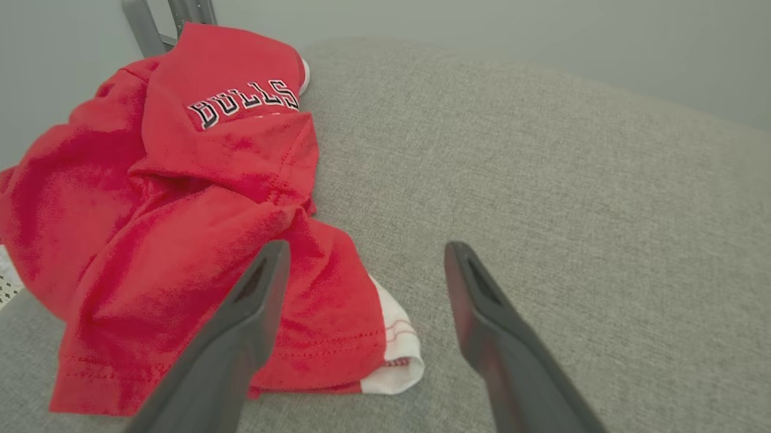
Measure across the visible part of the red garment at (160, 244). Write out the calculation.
Real span ≈ 12.5 cm
Endpoints: (28, 288), (310, 195)
Apparent span = √((310 − 28)² + (288 − 195)²) = 297 px
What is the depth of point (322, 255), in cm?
16.4
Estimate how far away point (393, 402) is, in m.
0.14
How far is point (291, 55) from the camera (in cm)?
25.4
